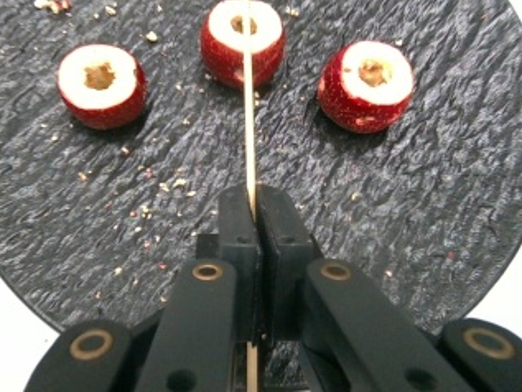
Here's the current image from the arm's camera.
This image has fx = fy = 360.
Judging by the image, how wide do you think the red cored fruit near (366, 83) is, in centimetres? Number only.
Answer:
3.1
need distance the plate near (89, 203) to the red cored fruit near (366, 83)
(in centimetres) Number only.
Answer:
10.4
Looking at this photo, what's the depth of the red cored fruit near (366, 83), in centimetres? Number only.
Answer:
12.3
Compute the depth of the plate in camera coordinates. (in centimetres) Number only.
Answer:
12.1
